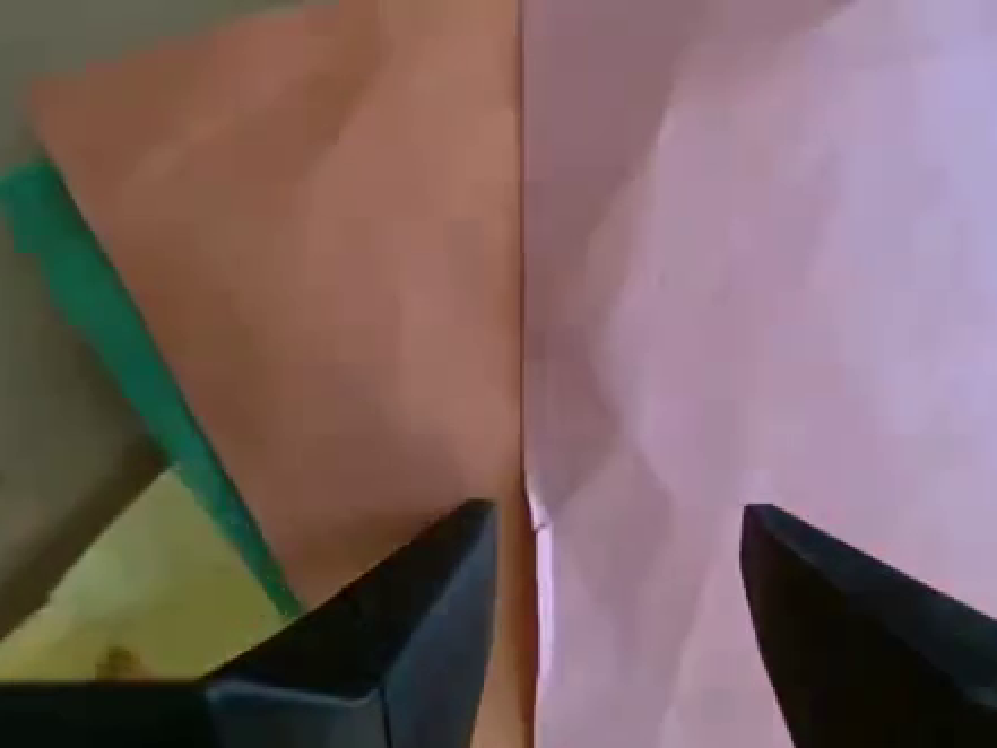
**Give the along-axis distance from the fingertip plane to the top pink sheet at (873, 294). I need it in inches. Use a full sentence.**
The remaining forward travel before the fingers are even with the top pink sheet at (873, 294) is 2.1in.

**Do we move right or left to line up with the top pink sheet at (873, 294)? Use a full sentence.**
With respect to the fingers, the top pink sheet at (873, 294) is located on the right.

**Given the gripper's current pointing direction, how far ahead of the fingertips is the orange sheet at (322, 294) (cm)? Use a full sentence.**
The along-axis distance from the fingertips to the orange sheet at (322, 294) works out to 0.6cm.

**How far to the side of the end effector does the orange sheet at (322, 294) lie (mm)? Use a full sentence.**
Seen from the wrist camera, the orange sheet at (322, 294) is offset from the fingertips by 43mm left.

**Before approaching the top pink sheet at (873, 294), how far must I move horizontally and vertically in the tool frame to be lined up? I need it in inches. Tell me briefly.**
Shift 2.1in right and 1.0in up.

